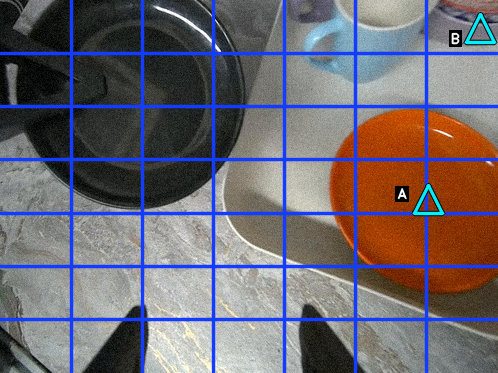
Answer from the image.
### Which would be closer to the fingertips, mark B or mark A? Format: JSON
{"value": "mark A"}

